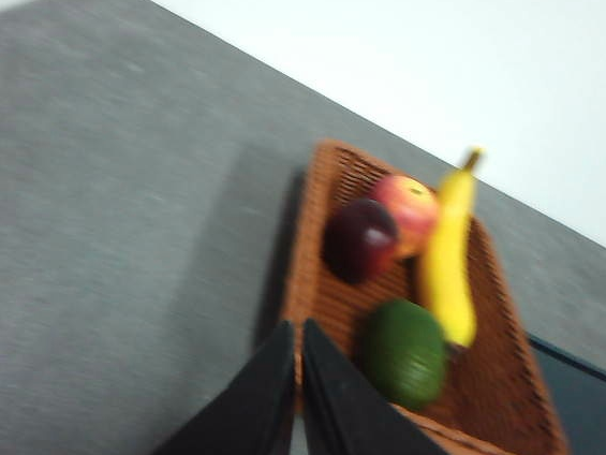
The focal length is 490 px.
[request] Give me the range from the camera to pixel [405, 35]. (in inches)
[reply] 25.5 in.
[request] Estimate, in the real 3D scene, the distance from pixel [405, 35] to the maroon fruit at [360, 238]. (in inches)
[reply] 15.5 in.
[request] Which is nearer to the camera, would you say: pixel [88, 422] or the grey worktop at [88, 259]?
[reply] Pixel [88, 422].
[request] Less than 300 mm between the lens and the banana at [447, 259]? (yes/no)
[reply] No.
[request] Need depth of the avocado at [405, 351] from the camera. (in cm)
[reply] 30.4 cm.
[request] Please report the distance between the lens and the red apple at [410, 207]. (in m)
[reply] 0.413 m.
